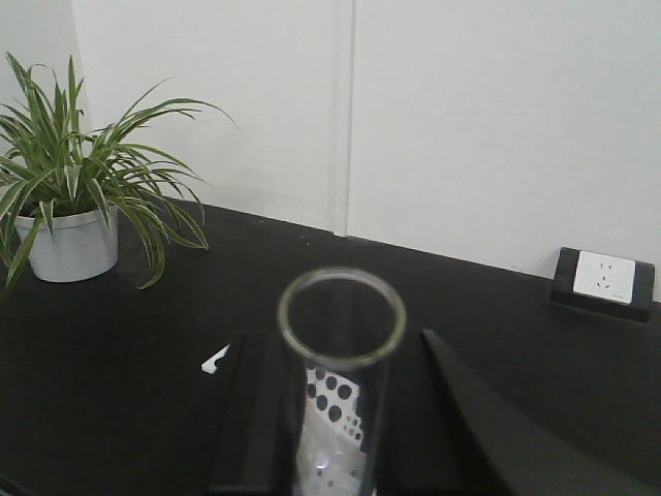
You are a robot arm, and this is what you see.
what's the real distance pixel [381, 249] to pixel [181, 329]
about 44.1cm

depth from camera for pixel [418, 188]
about 100.1cm

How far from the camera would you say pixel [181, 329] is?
about 77.6cm

